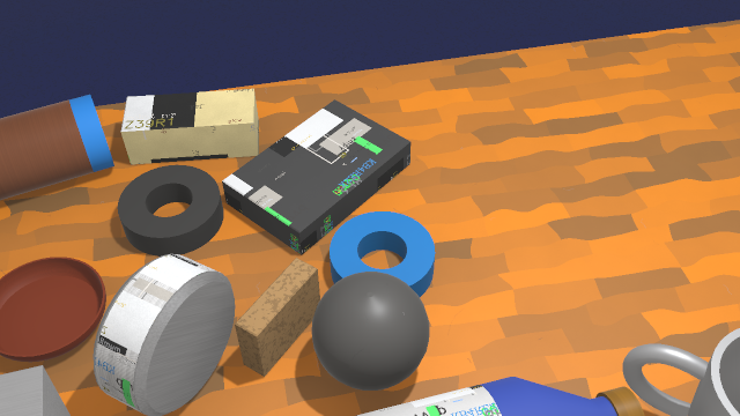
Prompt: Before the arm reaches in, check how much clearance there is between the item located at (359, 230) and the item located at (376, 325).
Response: ~0.8 centimeters

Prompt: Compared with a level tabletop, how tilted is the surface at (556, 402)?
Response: ~31 deg

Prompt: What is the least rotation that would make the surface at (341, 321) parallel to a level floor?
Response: ~37 deg

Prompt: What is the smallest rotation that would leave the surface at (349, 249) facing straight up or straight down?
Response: ~0 deg

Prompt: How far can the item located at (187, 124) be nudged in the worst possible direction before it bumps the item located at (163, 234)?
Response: ~2.3 centimeters

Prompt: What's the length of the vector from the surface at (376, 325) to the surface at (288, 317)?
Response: ~6.8 centimeters

